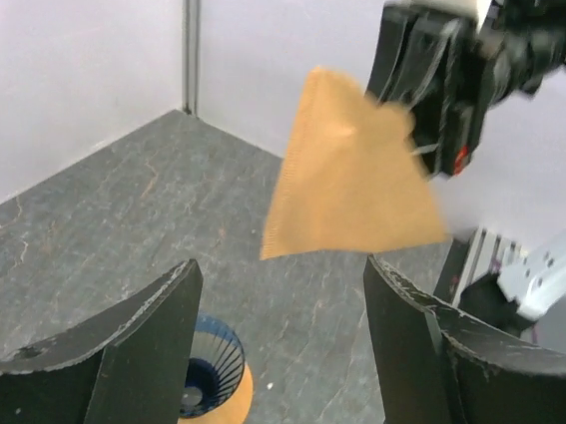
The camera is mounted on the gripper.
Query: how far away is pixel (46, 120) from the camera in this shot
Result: 75.3 centimeters
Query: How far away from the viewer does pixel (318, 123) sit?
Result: 21.5 centimeters
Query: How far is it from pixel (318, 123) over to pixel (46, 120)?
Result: 69.9 centimeters
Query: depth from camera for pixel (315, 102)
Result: 21.2 centimeters
